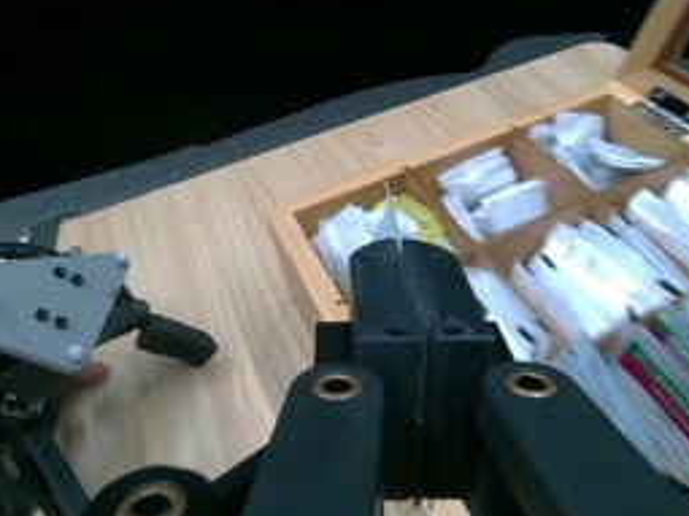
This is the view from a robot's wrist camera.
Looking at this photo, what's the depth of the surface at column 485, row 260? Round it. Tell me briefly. The camera is 0.27 m from the surface at column 485, row 260.
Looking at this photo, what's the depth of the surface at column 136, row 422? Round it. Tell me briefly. The camera is 0.32 m from the surface at column 136, row 422.
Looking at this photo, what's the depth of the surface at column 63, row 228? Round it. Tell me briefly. The camera is 0.44 m from the surface at column 63, row 228.
